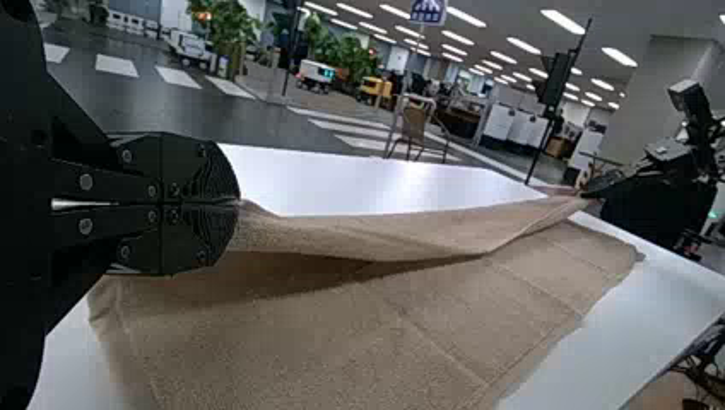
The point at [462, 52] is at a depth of 266.7 in.
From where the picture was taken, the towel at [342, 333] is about 10.4 in away.
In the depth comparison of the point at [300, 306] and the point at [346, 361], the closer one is the point at [346, 361].
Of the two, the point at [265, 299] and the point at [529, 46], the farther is the point at [529, 46].
